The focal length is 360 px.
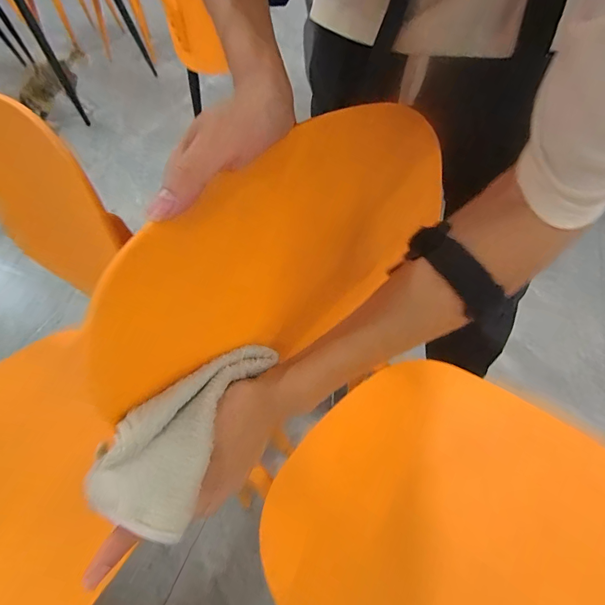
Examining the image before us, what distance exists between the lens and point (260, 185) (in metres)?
0.24

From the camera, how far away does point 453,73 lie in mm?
384

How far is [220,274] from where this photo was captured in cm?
25.1

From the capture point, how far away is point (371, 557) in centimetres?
43.0

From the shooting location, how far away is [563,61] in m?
0.18

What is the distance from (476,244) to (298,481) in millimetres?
383

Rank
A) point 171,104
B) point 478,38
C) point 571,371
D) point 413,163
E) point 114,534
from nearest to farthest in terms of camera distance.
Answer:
point 114,534, point 413,163, point 478,38, point 571,371, point 171,104

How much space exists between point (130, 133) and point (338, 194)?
2.01m

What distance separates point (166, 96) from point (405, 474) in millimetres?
2349

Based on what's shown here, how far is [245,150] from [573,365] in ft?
3.52

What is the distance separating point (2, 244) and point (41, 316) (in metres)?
0.46

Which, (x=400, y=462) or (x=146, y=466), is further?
(x=400, y=462)

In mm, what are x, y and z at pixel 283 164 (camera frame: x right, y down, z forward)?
(-13, -95, 248)

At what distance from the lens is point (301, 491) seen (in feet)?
1.54

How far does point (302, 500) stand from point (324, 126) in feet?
1.43

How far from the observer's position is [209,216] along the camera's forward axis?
0.22 metres

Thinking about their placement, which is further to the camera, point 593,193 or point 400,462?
point 400,462

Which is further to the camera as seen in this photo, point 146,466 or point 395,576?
point 395,576

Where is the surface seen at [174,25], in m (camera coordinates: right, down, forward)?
(-0.466, -1.013, 1.313)

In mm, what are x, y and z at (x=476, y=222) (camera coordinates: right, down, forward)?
(117, -54, 242)

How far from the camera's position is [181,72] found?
2.22 m

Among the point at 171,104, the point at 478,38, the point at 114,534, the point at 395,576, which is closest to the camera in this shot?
the point at 114,534

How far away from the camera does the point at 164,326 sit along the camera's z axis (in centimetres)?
23.0
